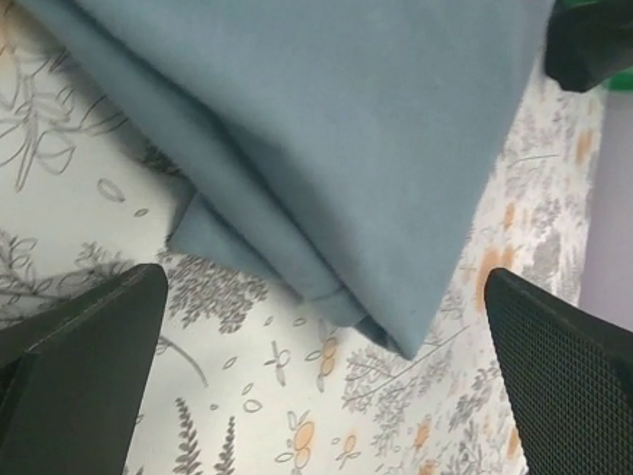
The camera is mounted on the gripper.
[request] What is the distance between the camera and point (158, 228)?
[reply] approximately 15.8 cm
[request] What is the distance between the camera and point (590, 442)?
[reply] approximately 9.0 cm
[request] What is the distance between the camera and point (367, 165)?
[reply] approximately 17.7 cm
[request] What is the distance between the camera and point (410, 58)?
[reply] approximately 19.4 cm
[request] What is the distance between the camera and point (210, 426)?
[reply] approximately 18.8 cm
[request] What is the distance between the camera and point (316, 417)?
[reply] approximately 24.1 cm
